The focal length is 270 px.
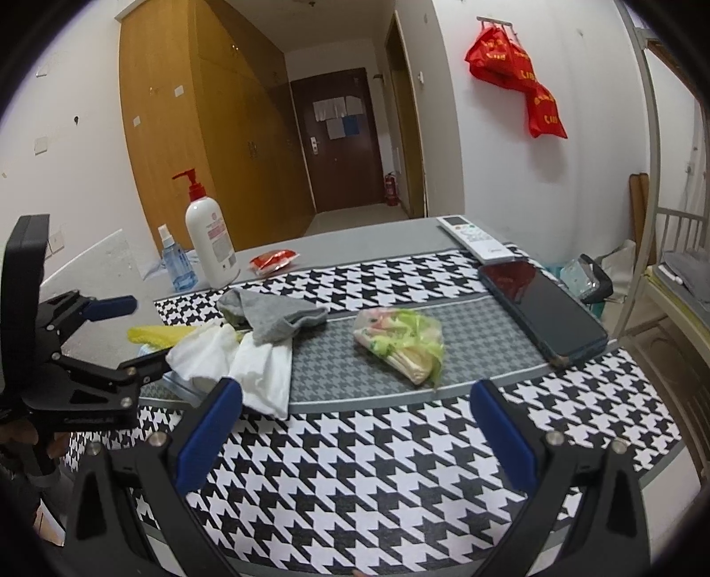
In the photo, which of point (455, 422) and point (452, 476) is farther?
point (455, 422)

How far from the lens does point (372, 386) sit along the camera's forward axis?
0.201 meters

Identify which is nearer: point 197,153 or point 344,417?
point 344,417

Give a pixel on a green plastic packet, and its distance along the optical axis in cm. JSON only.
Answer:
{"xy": [399, 337], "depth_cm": 20.2}

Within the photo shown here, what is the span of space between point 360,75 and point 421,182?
6.428ft

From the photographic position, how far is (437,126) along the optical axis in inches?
50.05

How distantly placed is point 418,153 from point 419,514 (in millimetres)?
2805

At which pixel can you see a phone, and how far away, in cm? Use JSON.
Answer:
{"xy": [541, 306], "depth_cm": 22.0}

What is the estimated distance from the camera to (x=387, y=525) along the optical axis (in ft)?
0.364

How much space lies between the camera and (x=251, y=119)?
1.689 m

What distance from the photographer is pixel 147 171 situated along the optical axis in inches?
44.98

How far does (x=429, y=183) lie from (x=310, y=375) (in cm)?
188.4

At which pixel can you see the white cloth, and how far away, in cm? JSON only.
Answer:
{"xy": [239, 360], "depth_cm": 19.0}

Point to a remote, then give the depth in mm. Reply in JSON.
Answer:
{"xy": [475, 242], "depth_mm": 348}

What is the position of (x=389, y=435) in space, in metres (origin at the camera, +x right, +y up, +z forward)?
(0.022, -0.088, 0.163)

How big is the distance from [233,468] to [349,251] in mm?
351

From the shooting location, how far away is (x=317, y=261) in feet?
1.372

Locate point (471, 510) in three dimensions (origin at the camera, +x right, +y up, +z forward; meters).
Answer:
(0.064, -0.115, 0.107)

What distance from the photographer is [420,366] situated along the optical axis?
189mm

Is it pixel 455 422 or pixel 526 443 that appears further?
pixel 455 422

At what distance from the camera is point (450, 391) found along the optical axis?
0.182 m
